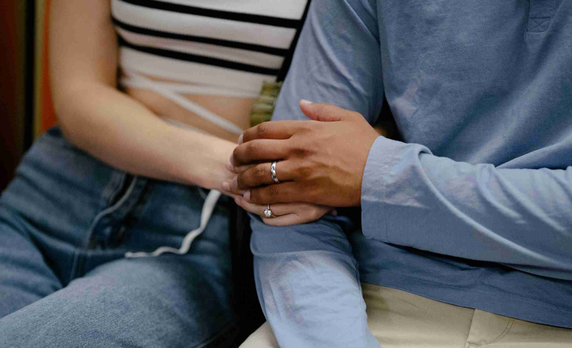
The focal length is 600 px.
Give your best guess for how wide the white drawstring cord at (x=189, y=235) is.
0.9 centimetres.

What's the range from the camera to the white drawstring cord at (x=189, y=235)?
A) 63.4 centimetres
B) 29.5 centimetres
A)

